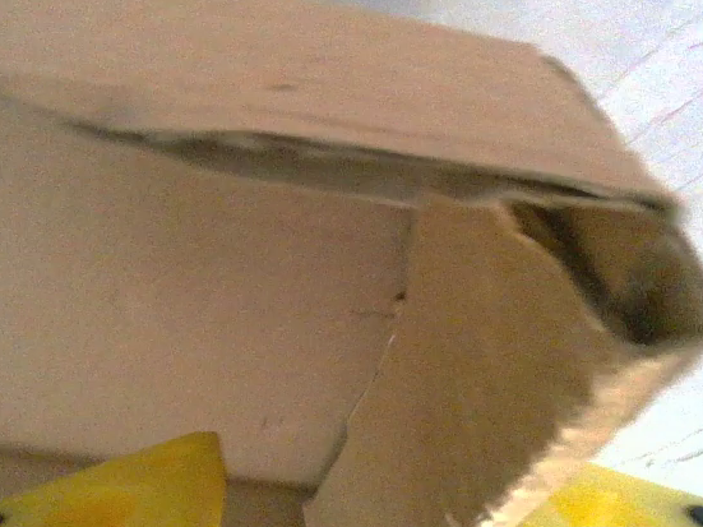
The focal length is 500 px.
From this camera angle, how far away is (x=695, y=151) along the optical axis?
11.9 centimetres

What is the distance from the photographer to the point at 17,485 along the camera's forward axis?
162 mm

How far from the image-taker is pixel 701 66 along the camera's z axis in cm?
11.1

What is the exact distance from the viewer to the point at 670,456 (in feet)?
0.539

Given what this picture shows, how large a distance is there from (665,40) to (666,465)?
133 mm

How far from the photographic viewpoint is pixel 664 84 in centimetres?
11.3

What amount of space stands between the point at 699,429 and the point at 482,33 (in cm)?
13.8

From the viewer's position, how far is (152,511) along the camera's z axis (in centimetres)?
6.4

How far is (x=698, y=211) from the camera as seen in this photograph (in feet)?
0.414

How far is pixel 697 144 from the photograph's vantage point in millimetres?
119

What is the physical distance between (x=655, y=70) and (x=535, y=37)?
2.8cm

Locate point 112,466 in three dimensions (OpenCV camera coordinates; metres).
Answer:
(-0.037, 0.031, 0.075)

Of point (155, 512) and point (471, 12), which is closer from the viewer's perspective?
point (155, 512)

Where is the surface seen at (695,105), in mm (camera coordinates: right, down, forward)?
(77, -36, 115)

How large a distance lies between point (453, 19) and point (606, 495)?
0.095 meters

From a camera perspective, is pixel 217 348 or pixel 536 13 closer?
pixel 536 13

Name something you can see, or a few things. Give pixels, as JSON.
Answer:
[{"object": "paper box", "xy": [480, 384]}]

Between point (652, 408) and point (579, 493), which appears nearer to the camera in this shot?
point (579, 493)
